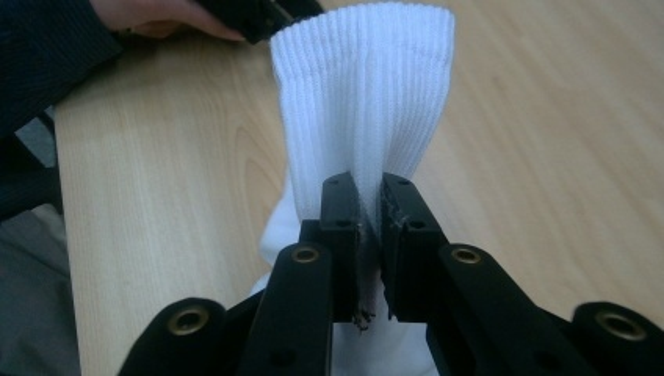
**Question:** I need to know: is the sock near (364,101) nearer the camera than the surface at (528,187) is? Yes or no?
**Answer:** yes

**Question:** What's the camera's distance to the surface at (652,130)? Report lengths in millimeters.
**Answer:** Depth: 292 millimeters.

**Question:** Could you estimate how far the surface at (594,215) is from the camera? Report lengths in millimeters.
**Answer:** Close to 256 millimeters.

